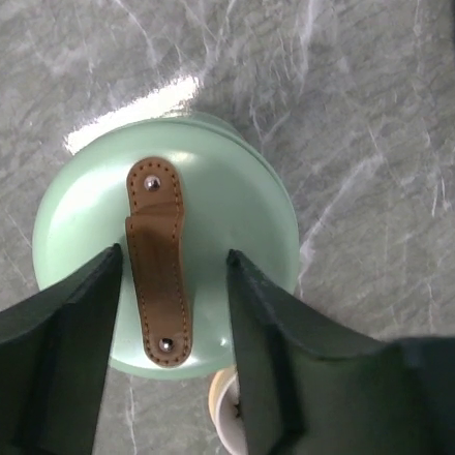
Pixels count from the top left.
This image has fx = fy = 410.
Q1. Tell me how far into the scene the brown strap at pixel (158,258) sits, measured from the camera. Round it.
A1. 14 centimeters

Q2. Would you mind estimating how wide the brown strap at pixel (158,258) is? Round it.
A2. 2 centimeters

